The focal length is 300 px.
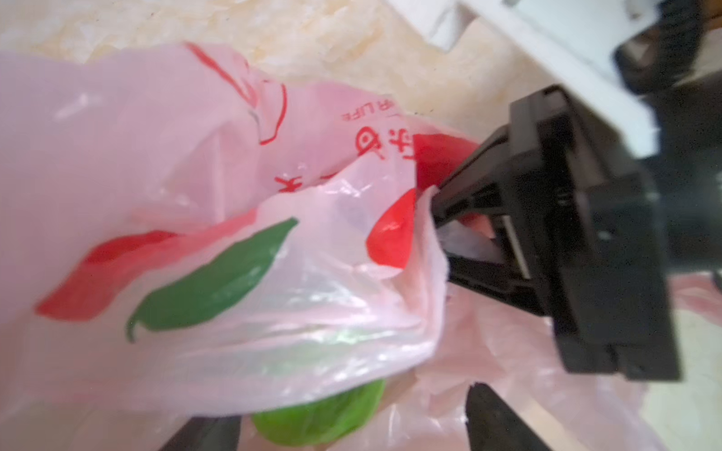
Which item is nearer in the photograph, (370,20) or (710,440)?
(710,440)

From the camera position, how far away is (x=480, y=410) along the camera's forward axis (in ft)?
0.28

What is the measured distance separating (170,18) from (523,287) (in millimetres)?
354

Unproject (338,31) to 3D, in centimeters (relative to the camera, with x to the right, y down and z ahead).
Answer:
(-2.2, -17.4, 29.3)

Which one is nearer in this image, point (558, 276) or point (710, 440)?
point (558, 276)

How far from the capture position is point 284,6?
299 millimetres

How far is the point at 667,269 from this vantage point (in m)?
0.07

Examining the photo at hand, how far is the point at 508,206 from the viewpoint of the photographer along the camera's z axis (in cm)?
10.6

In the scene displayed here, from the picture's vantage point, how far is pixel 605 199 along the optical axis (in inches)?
2.86

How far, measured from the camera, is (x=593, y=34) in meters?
0.09

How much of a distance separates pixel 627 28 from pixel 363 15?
273 millimetres

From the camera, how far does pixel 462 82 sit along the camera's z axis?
0.28m

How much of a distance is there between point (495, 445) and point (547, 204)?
0.225 feet

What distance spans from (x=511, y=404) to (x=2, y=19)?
1.629 ft

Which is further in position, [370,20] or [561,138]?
[370,20]

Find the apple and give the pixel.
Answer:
[323,417]

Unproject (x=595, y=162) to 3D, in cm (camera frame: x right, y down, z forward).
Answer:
(6.3, -1.6, 8.5)

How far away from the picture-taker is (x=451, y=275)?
0.15 metres
